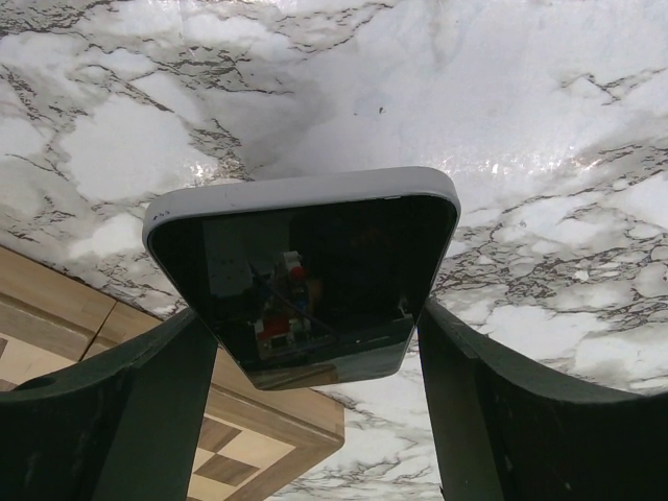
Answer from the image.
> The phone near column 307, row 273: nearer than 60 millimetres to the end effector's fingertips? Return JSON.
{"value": true}
